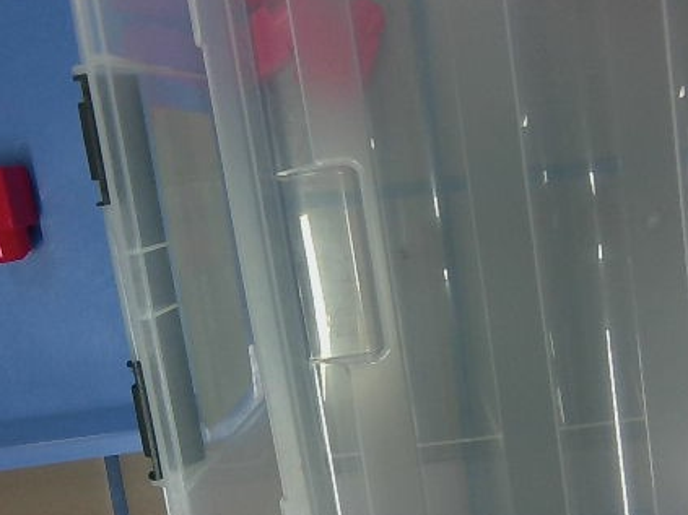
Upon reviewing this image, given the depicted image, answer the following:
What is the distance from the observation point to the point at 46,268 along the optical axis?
49.9 centimetres

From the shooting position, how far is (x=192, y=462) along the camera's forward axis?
33.9 centimetres

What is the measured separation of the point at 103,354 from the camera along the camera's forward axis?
50.4 centimetres

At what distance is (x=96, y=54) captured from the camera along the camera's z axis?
1.026 feet

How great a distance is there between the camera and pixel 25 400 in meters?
0.514

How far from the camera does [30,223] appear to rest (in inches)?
19.19

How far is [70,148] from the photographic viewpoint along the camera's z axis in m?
0.486

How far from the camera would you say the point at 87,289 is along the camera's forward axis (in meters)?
0.498

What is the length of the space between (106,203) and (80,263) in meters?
0.190

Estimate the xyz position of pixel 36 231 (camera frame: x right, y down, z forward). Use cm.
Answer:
(-19.6, -1.6, 49.6)

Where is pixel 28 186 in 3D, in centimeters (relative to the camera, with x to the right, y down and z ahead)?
(-19.8, -4.5, 48.9)

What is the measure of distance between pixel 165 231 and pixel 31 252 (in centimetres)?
19.9

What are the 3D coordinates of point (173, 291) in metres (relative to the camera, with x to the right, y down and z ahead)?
(-0.076, 0.015, 0.342)

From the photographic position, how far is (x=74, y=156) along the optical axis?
0.486 m
